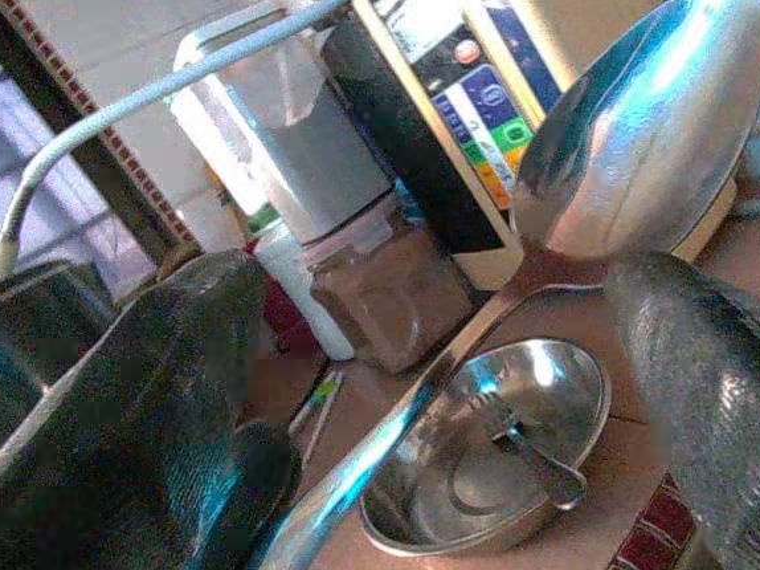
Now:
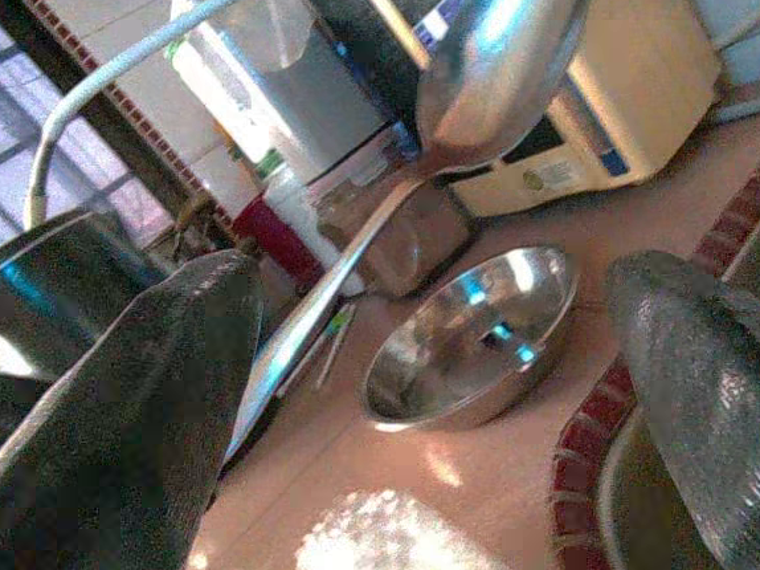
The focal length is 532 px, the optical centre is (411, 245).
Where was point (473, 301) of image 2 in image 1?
[482, 391]
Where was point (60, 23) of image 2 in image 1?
[54, 54]
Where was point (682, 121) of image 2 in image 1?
[710, 216]
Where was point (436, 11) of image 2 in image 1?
[459, 84]
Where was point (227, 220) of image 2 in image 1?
hidden
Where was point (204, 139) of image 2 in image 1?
[194, 182]
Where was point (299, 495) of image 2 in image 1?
out of view
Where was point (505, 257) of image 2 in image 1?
[521, 346]
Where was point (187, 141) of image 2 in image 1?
[175, 181]
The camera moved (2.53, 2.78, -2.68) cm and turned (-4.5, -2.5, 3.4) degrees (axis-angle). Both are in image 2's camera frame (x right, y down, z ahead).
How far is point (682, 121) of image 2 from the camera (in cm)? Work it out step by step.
Match in image 1: (710, 216)
Lens distortion: small
Without the rotation = (710, 216) rotated by (4.5, 2.5, -3.4) degrees = (741, 153)
Disparity in x = 741 - 682 = 59 px
Pixels from centre = 741 - 411 = 330 px
Depth = (focal length · move right - pixels from centre · move ahead) / disparity = (532 · 2.53 - 330 · (-2.68)) / 59 = (1345.96 - (-884.4)) / 59 = 2230.36 / 59 = 37.8 cm
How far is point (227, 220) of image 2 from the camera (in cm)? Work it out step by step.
Match in image 1: hidden, so can't triangulate
Depth ≈ 83.8 cm
